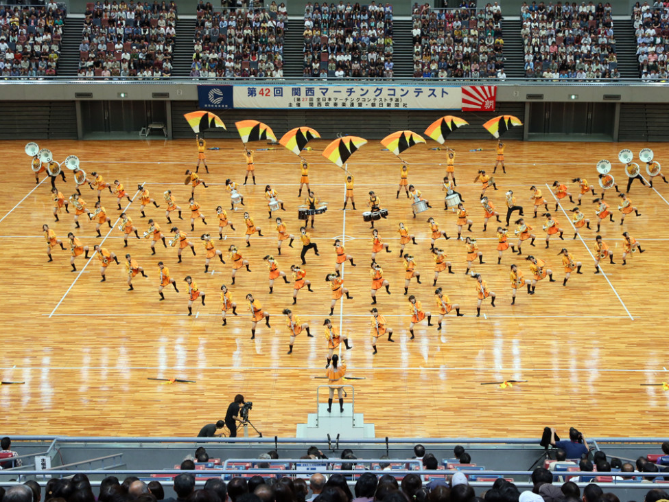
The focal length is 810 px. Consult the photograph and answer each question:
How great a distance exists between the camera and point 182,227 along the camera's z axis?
3102 centimetres

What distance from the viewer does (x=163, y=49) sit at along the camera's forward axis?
4419cm

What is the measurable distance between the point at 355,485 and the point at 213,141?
118ft

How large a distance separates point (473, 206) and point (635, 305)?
1009 centimetres

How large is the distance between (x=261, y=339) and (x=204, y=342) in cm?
160

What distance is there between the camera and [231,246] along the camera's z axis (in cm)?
2594

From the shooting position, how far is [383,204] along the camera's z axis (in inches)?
1325

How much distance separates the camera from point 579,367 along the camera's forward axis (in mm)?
21178

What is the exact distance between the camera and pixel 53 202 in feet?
109

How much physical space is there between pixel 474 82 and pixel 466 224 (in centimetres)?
1418

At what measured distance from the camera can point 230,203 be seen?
33.8 m

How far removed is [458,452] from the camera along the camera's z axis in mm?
13588

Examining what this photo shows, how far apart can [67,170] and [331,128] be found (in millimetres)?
13844

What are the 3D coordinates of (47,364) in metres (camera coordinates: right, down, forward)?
(-7.63, 3.01, 21.49)

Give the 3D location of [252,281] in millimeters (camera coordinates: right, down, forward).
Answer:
(-2697, 1020, 26627)

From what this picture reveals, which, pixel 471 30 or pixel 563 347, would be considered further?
pixel 471 30

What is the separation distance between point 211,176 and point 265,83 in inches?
297

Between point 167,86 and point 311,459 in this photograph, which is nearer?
point 311,459

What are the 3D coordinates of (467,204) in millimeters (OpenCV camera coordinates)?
(5572, -1953, 33684)

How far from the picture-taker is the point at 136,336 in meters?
23.0

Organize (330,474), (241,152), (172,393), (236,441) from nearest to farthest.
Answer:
(330,474), (236,441), (172,393), (241,152)

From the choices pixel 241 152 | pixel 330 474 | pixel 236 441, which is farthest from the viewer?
pixel 241 152

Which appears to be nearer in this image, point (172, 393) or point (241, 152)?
point (172, 393)
